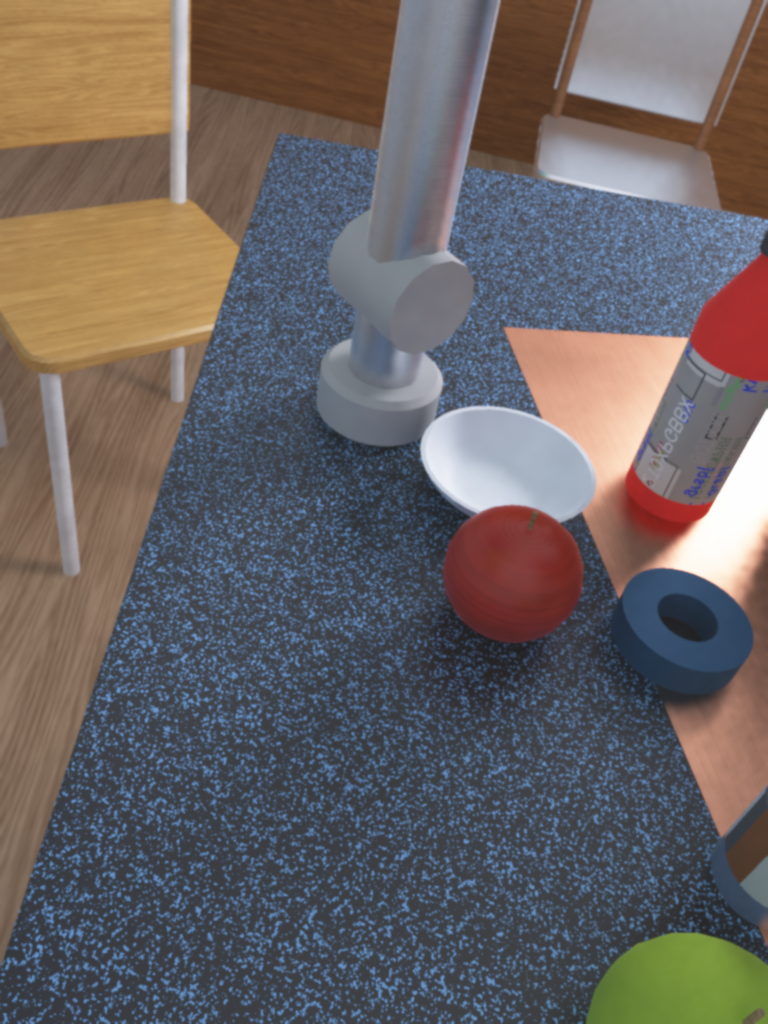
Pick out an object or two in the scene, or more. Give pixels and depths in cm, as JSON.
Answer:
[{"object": "bowl", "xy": [507, 462], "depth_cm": 55.8}]

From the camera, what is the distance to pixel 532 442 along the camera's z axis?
562mm

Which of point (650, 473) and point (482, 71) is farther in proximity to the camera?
point (650, 473)

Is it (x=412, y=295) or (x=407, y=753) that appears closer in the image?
(x=407, y=753)

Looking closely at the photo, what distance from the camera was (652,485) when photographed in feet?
1.777

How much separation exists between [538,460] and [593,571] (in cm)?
8.6

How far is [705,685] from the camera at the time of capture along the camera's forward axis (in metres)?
0.449

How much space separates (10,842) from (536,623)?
1078 mm

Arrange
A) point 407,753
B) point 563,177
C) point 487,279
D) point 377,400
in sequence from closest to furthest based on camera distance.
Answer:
point 407,753 < point 377,400 < point 487,279 < point 563,177

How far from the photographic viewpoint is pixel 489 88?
10.316 ft

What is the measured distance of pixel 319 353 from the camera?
618 mm

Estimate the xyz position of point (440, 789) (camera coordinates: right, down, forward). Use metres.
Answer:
(0.025, 0.121, 0.393)

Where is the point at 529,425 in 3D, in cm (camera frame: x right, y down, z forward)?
(9.1, -5.4, 56.2)

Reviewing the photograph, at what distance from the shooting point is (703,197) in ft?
6.883

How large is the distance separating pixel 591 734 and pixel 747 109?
319.9 cm

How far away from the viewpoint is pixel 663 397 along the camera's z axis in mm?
525

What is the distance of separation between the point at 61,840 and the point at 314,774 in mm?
104

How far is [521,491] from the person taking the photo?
21.27 inches
